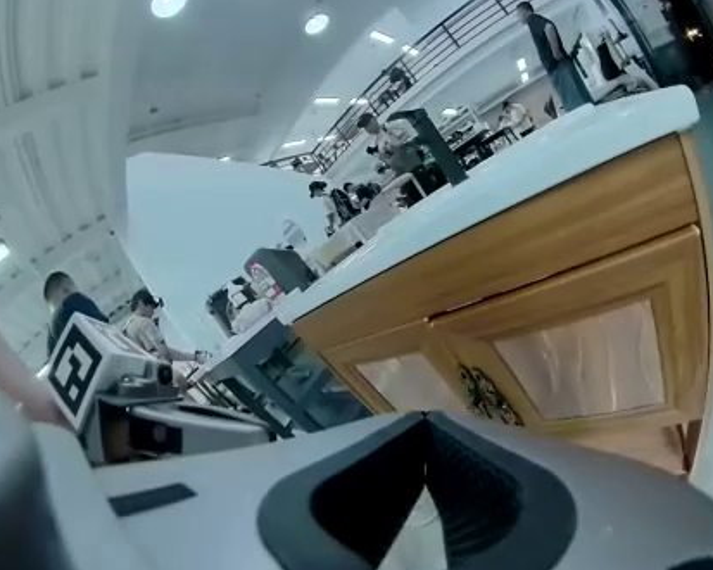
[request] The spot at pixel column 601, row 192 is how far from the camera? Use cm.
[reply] 12.8
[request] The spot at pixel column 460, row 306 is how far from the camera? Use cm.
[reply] 26.2
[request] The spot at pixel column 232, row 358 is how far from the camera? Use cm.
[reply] 95.2
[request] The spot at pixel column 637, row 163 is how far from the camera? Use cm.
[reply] 10.2
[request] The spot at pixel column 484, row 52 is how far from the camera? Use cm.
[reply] 380.8
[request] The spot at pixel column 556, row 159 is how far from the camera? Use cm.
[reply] 13.8
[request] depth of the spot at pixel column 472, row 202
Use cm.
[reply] 19.7
